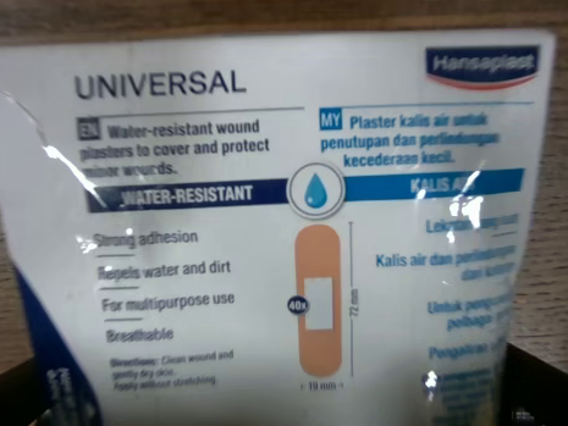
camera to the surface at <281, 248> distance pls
2.6 inches
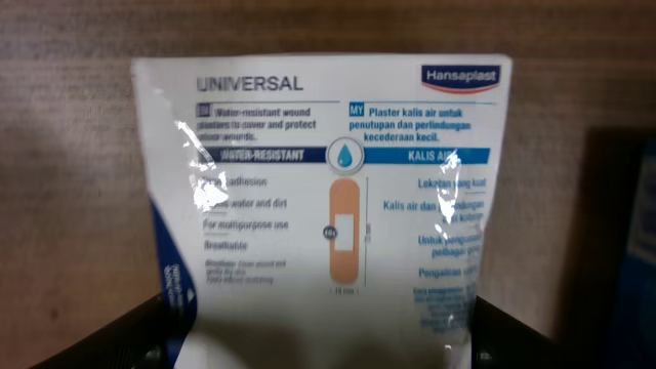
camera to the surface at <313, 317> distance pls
3.4 inches
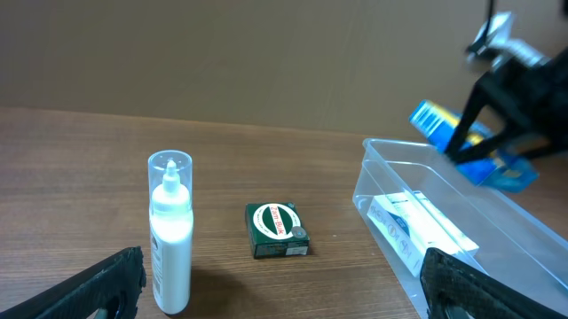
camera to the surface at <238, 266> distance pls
11.8 inches
